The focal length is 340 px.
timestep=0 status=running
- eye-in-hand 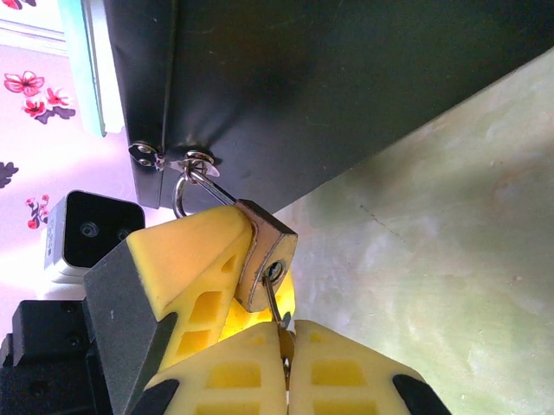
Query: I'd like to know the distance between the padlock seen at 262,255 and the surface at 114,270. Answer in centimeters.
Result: around 5 cm
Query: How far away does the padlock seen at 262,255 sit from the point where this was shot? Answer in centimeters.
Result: around 10 cm
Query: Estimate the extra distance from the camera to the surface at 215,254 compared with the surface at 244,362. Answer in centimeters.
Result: around 3 cm
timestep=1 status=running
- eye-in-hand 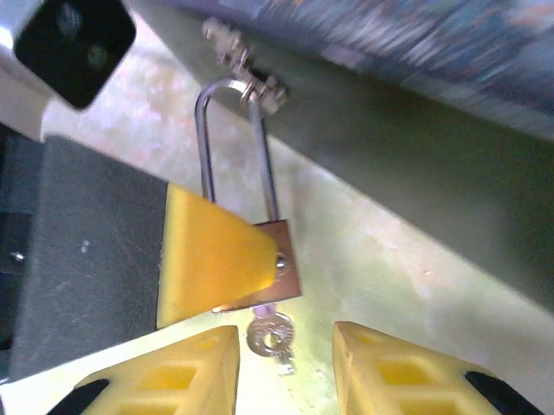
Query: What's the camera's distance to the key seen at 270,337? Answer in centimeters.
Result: around 11 cm
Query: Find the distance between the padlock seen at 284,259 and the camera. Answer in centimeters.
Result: around 11 cm
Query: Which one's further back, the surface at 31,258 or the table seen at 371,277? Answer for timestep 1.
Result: the table seen at 371,277
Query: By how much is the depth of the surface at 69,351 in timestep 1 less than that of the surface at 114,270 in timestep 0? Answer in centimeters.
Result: 4 cm
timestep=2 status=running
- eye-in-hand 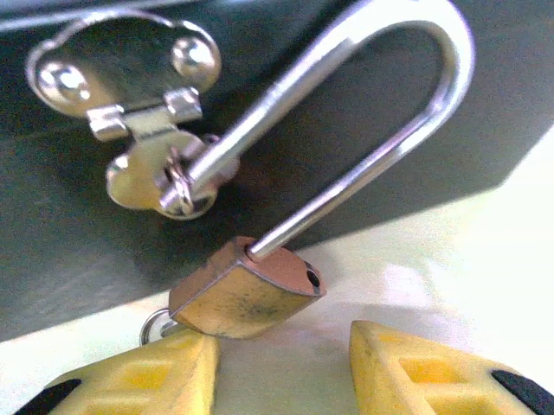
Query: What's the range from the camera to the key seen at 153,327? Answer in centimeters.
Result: around 10 cm
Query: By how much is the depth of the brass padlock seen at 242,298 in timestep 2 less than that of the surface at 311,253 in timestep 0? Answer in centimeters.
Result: 15 cm
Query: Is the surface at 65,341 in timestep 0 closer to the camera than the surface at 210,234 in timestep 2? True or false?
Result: false
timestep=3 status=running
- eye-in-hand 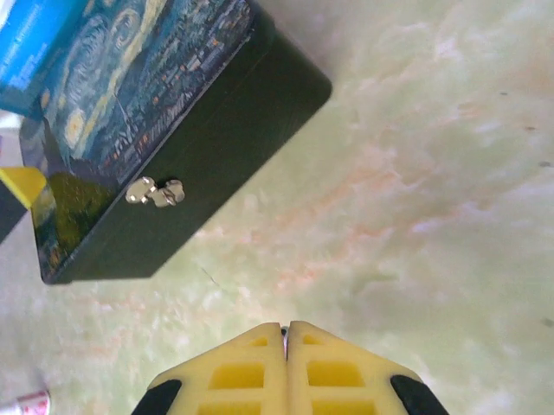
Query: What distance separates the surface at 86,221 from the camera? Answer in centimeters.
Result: around 22 cm
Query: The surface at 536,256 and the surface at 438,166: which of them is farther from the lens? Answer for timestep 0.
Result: the surface at 438,166
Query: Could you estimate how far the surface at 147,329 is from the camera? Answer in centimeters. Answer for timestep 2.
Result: around 10 cm
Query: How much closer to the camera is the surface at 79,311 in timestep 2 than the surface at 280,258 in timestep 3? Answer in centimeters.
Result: 14 cm
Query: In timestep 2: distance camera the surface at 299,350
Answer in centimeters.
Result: around 10 cm
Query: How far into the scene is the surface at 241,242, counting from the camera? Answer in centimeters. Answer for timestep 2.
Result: around 8 cm
